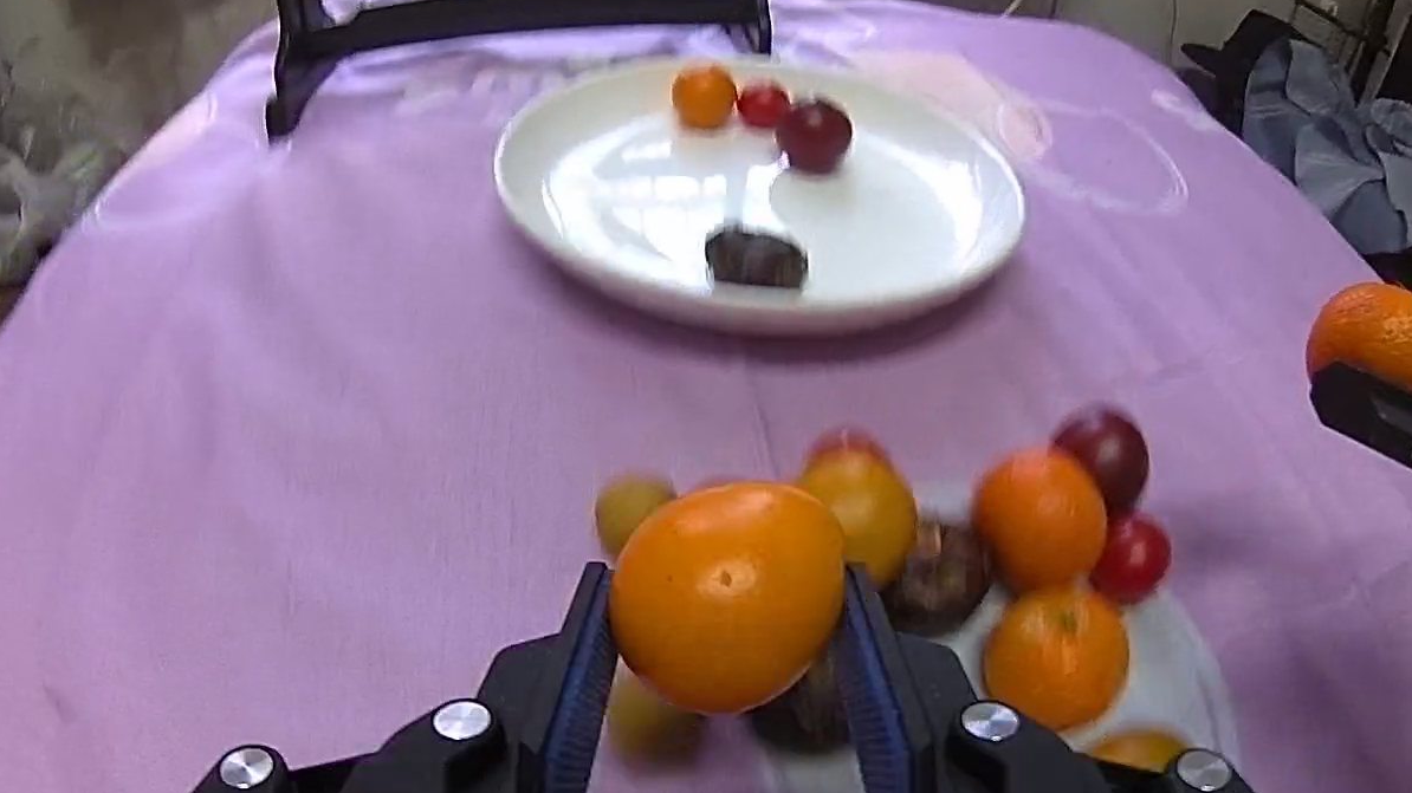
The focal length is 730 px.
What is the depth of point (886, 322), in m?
0.30
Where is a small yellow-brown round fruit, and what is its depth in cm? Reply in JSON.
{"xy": [624, 500], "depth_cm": 20.9}
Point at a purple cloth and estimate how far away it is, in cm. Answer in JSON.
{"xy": [283, 446], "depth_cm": 23.2}
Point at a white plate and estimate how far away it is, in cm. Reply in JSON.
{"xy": [624, 195], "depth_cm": 34.7}
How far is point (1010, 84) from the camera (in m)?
0.49
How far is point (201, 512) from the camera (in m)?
0.21
